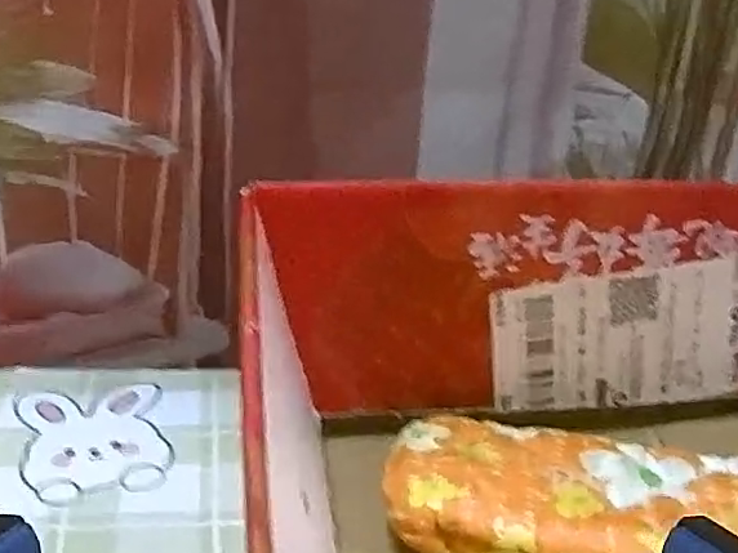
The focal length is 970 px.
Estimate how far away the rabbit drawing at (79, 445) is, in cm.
46.4
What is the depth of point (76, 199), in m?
0.528
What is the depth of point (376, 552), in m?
0.371
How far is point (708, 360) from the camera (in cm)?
43.4
